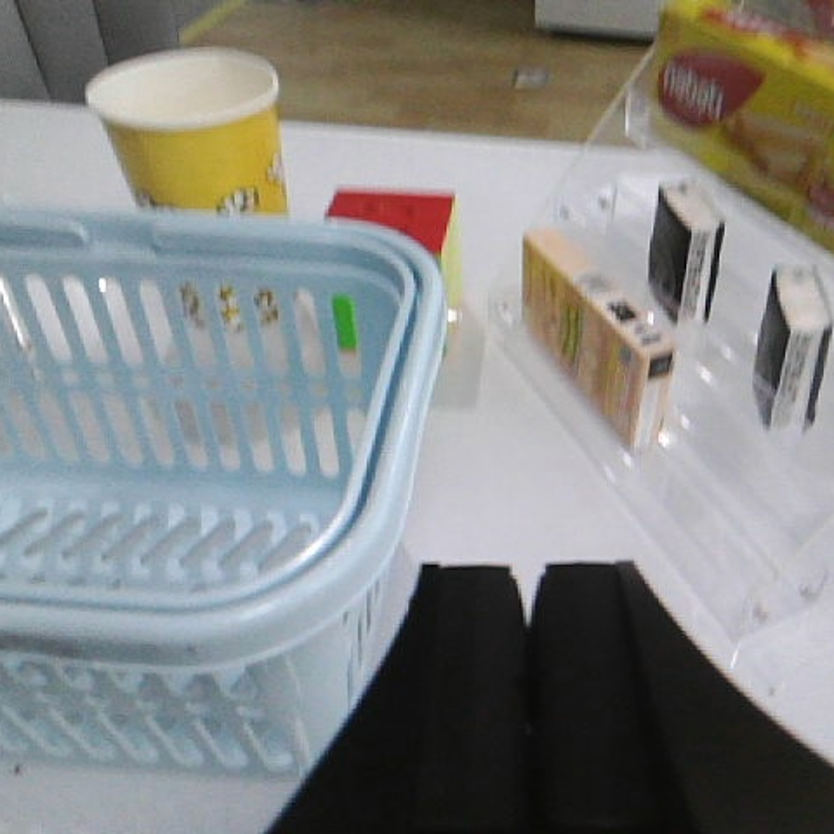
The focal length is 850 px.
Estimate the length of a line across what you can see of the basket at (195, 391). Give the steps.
True size ~ 24.7 cm
Edges: (188, 769), (204, 218)
Size in pixels = sqrt((204 - 188)**2 + (769 - 218)**2) = 551 px
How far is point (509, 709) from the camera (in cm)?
8.4
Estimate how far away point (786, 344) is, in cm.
42.5
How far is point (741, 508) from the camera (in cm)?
52.5
